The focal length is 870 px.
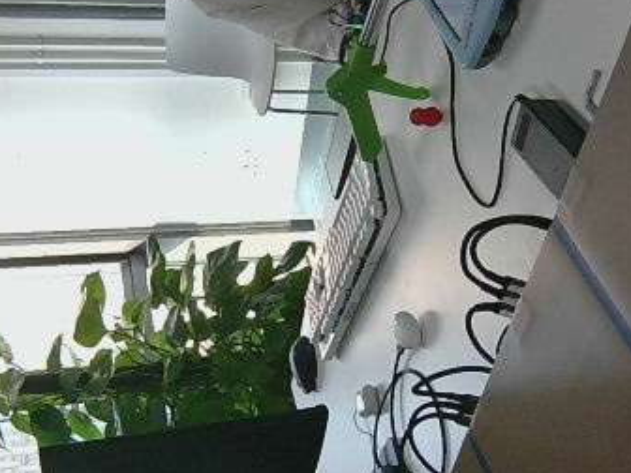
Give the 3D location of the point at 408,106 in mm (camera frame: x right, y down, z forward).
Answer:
(113, -158, 1070)

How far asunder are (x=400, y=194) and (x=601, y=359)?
1.849 feet

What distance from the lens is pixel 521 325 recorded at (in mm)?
660

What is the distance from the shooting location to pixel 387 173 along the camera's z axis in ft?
3.684

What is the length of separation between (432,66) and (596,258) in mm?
478

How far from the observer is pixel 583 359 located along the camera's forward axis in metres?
0.580

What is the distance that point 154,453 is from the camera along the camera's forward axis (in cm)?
92.9

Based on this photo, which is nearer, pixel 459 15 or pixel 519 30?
pixel 519 30

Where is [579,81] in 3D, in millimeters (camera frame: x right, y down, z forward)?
(211, -124, 705)

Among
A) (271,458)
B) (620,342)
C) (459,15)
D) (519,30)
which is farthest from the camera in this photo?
(271,458)

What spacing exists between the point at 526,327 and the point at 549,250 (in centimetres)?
6.8

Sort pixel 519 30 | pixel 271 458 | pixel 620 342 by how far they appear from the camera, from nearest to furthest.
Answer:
1. pixel 620 342
2. pixel 519 30
3. pixel 271 458

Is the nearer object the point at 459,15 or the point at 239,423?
the point at 459,15

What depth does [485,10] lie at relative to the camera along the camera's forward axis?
31.42 inches

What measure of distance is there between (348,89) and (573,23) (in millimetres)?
323

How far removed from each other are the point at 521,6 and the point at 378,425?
637 mm

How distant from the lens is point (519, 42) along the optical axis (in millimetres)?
799

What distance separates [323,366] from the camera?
150.7 cm

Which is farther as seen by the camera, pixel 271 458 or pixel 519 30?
pixel 271 458

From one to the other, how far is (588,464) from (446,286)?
1.347 ft

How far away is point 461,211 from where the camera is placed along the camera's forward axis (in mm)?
931

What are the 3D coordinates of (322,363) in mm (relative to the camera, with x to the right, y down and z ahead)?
(11, 222, 1520)

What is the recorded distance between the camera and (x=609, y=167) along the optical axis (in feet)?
1.781
